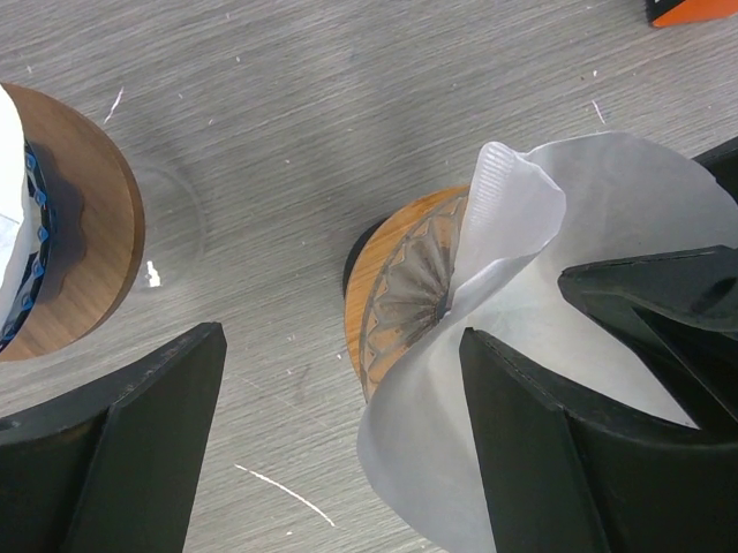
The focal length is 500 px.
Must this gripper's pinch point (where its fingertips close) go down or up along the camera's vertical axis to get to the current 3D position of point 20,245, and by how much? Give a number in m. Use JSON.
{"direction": "up", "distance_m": 0.026}

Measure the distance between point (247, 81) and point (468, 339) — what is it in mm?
246

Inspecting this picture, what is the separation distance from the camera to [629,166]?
120mm

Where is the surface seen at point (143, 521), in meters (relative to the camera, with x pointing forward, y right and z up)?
(0.090, -0.042, -0.046)

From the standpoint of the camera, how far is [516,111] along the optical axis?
1.077 ft

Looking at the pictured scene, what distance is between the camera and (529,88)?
0.328 m

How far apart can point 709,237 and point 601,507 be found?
3.39 inches

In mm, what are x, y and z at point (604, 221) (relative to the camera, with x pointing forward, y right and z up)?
(134, 62, 15)

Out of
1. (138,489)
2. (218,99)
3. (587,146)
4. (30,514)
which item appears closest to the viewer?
(30,514)

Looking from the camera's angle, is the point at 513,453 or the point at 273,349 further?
the point at 273,349

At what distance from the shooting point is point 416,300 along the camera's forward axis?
0.585 feet

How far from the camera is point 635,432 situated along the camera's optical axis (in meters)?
0.072

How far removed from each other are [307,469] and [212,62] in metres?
0.273

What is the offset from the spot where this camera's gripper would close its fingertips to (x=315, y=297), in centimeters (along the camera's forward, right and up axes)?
(17.8, -2.6, 0.5)

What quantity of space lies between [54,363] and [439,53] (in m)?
0.321

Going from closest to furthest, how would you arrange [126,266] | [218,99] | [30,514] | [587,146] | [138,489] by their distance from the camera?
[30,514], [138,489], [587,146], [126,266], [218,99]

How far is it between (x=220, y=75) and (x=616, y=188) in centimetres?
26.3

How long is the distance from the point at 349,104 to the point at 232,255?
12.3 cm

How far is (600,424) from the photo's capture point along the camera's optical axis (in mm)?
77

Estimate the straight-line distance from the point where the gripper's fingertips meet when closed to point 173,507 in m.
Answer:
0.063

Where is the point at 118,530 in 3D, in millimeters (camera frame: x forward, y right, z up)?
(80, -42, -42)

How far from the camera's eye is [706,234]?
12.5 cm

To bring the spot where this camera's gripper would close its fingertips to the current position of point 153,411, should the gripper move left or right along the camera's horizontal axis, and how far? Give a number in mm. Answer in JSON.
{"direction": "left", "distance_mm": 33}

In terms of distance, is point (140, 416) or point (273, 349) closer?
point (140, 416)

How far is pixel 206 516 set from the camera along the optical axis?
332 millimetres

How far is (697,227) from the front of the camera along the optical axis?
0.409 ft

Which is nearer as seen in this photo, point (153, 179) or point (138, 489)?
point (138, 489)
